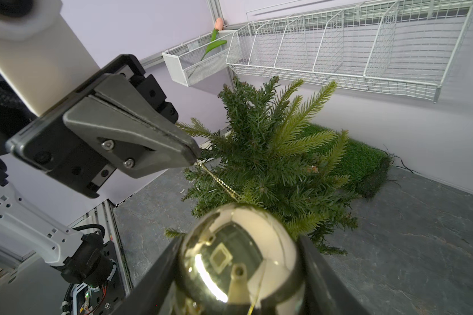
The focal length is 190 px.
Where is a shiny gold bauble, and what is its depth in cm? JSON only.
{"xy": [240, 272], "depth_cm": 6.6}
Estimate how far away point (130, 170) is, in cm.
13.4
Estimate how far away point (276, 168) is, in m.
0.252
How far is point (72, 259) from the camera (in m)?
0.430
